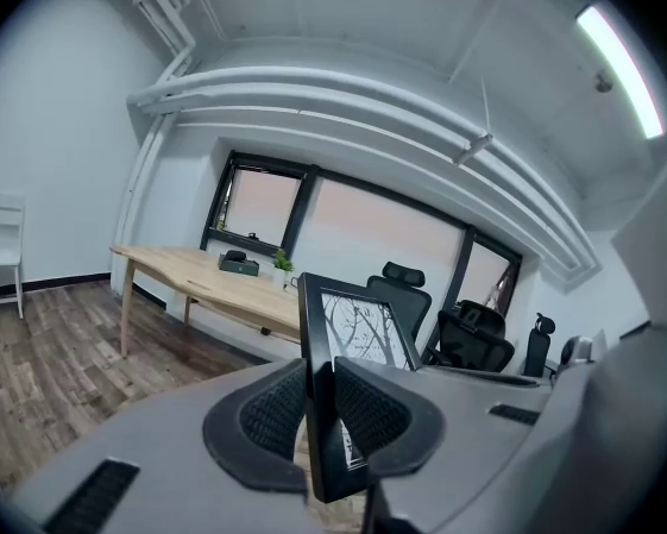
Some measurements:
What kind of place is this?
An office-like room with a wood-look floor
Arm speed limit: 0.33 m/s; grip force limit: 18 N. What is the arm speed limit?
0.33 m/s
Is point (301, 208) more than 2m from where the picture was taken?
no
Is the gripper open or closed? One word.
Closed
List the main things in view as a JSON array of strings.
["picture frame", "wooden table", "black office chairs", "white chair", "potted plant", "windows", "pipes", "ceiling light"]
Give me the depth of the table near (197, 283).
0.62m
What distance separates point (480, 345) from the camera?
0.75m
